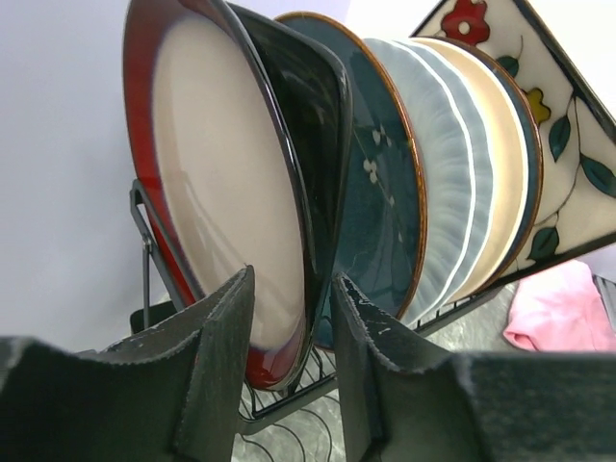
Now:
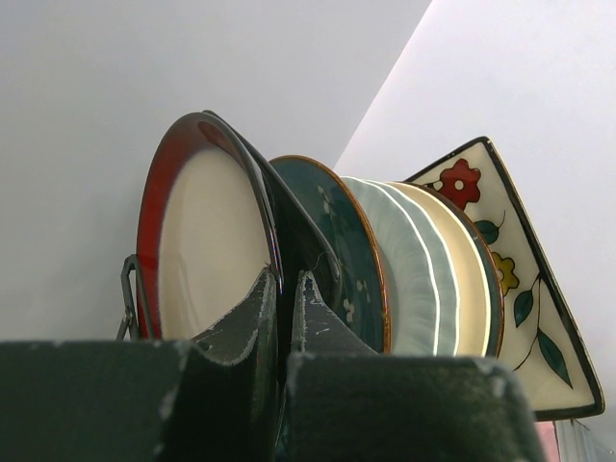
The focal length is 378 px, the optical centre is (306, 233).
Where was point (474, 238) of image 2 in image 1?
[493, 70]
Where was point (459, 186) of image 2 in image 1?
[464, 29]
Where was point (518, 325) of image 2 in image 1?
[557, 159]
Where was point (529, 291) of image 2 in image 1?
[564, 116]
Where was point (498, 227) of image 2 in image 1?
[516, 59]
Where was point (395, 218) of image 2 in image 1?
[400, 62]
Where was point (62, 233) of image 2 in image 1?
[58, 182]
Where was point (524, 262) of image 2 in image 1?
[553, 86]
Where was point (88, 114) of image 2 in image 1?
[39, 33]
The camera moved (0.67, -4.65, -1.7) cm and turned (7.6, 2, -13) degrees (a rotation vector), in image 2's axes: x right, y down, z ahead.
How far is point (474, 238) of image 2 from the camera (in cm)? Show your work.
In image 1: (493, 70)
Lens distortion: small
Corrected for the turn = (493, 70) rotated by (-7.6, -2, 13) degrees = (495, 170)
Disparity in y = 170 - 238 = -68 px
Pixels from centre = 170 - 233 = -63 px
Depth = (focal length * move down - pixels from centre * move ahead) / disparity = (378 * (-4.65) - (-63) * (-1.7)) / (-68) = (-1757.7 - 107.1) / (-68) = -1864.8 / (-68) = 27.4 cm
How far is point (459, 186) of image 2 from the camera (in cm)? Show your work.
In image 1: (464, 29)
Lens distortion: small
Corrected for the turn = (464, 29) rotated by (-7.6, -2, 13) degrees = (474, 127)
Disparity in y = 127 - 186 = -59 px
Pixels from centre = 127 - 233 = -106 px
Depth = (focal length * move down - pixels from centre * move ahead) / disparity = (378 * (-4.65) - (-106) * (-1.7)) / (-59) = (-1757.7 - 180.2) / (-59) = -1937.9 / (-59) = 32.8 cm
